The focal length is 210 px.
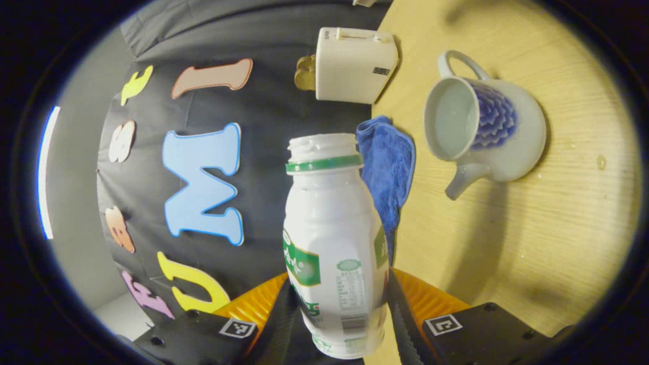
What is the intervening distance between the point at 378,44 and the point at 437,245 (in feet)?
1.303

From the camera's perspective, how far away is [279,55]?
0.534 metres

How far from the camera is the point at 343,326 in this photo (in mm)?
92

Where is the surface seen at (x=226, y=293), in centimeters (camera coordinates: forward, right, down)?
(53.7, -34.5, 43.1)

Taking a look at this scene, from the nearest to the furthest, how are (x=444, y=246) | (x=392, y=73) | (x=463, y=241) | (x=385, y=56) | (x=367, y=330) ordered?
(x=367, y=330) < (x=463, y=241) < (x=444, y=246) < (x=385, y=56) < (x=392, y=73)

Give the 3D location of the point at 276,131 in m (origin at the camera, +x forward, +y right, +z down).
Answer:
(0.533, -0.136, -0.160)

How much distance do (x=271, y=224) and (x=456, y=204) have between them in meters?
0.465

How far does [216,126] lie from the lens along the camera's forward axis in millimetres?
531

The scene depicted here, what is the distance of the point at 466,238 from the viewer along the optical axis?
6.41 inches

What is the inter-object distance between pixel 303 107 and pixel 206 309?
35.51 inches

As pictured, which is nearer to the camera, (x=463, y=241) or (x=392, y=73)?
(x=463, y=241)

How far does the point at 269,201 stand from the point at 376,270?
0.476m

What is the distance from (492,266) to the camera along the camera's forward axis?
115 millimetres

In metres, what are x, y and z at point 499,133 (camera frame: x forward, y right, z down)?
(0.071, 0.089, -0.030)

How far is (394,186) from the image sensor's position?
0.341 meters

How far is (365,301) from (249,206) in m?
0.502

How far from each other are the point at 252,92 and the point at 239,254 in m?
0.558

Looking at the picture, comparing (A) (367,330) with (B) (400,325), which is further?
(A) (367,330)

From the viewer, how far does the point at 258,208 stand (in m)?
0.534

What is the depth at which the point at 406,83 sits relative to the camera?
309 mm

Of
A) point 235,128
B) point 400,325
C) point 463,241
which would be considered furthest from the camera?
point 235,128

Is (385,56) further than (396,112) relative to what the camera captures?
No

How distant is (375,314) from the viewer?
9.5 centimetres
